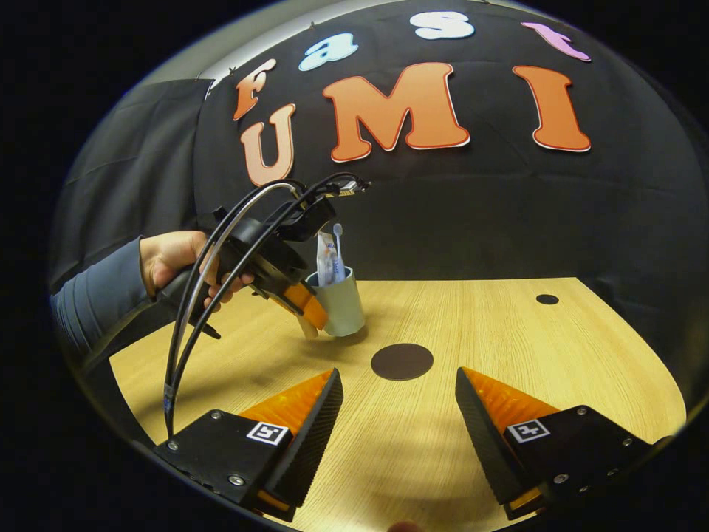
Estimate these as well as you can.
is the cup at column 341, row 305 more distant from the lens than the surface at column 487, row 224

no

Can you tell how far the surface at column 396, row 408 is from the camera? Measure in inches.

The depth is 8.4in.

Depth estimate for the surface at column 435, row 96, please. Measure in inches.

Approximately 15.5in.

depth of the coaster at column 401, row 360
Measure in inches.

Approximately 11.9in.

How far are the coaster at column 401, row 360 and the cup at column 341, row 305 from each other? Measure in inches.

It comes to 4.9in.

